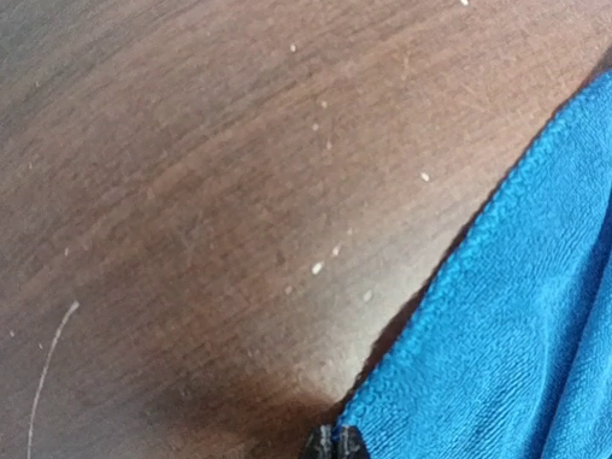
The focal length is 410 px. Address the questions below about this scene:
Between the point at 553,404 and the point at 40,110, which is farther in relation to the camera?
the point at 553,404

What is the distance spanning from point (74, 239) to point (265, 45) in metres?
0.063

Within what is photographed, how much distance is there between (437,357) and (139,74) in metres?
0.100

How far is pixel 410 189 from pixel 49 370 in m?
0.100

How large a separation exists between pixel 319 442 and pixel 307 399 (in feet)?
0.044

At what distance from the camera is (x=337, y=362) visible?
3.72 inches

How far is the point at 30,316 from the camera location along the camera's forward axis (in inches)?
3.23

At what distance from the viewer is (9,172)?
8.0 cm

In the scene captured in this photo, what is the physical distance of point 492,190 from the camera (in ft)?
0.324

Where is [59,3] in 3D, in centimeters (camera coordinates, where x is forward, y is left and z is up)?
(7.9, 6.3, 5.7)

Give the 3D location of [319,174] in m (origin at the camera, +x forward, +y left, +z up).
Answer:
(0.091, -0.003, 0.013)

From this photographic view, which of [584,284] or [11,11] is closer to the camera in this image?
[11,11]

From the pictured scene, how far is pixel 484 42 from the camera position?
0.097m

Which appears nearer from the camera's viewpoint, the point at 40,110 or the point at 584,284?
the point at 40,110

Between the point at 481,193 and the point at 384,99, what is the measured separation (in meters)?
0.035

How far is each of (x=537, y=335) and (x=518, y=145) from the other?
5.4 centimetres

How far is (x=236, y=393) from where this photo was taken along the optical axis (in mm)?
91

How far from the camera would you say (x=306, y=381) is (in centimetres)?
9.3

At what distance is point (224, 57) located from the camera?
0.284 feet

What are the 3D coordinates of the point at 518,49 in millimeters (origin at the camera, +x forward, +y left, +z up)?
(99, -61, 53)

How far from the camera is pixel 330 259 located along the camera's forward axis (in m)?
0.093
